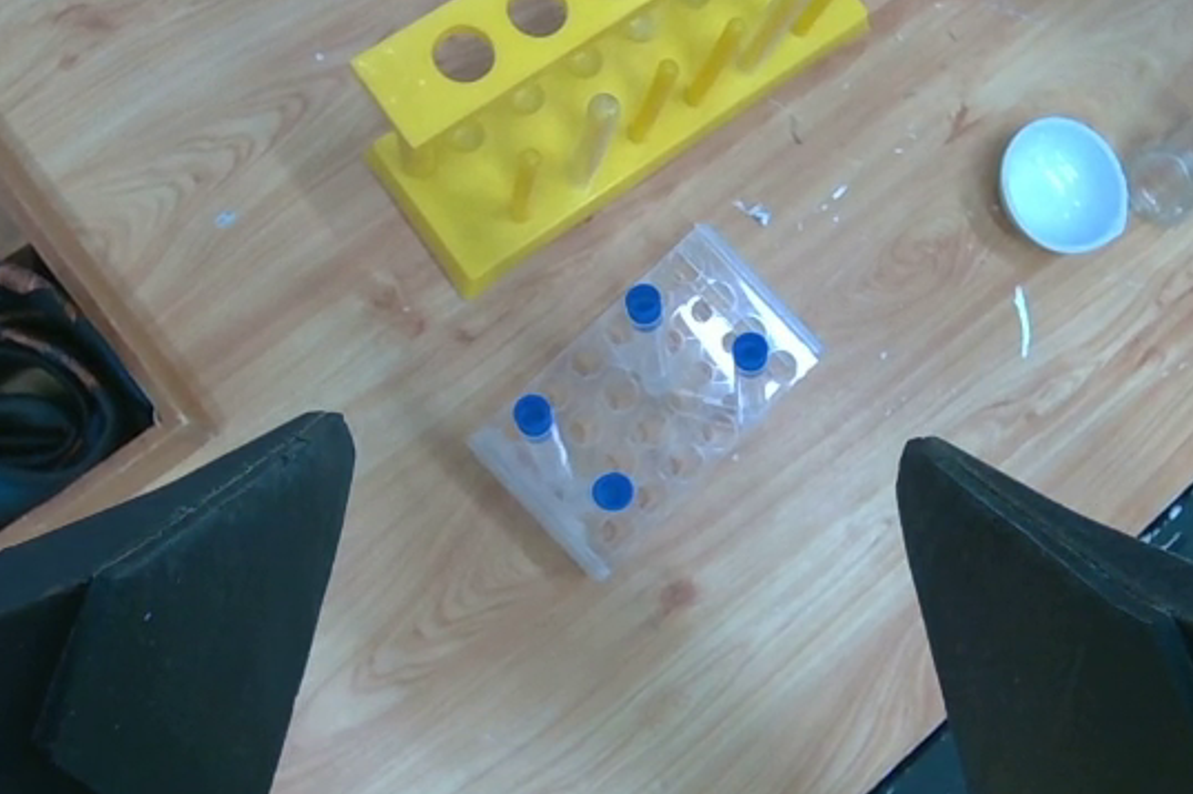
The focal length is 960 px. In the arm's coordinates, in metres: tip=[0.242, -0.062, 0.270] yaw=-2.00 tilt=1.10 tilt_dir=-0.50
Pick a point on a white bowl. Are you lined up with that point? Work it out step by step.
White bowl: pixel (1061, 171)
Spot straight below the gripper: (544, 504)
Gap right in the picture: about 0.238 m
Gap up in the picture: about 0.160 m
Picture right, in the arm's axes = (cos(yaw), sin(yaw)) = (cos(-2.00), sin(-2.00)) = (-0.416, -0.909)
Picture up, in the arm's axes = (-sin(yaw), cos(yaw)) = (0.909, -0.416)
Move = gap right * picture right + gap up * picture up = 0.238 * (-0.416, -0.909) + 0.160 * (0.909, -0.416) = (0.046, -0.283) m
New position = tip + move = (0.242, -0.062) + (0.046, -0.283) = (0.288, -0.345) m
Length of the move = sqrt(0.046^2 + (-0.283)^2) = 0.287 m
Lined up (within 0.02 m)? 0.287 >= 0.02, so no
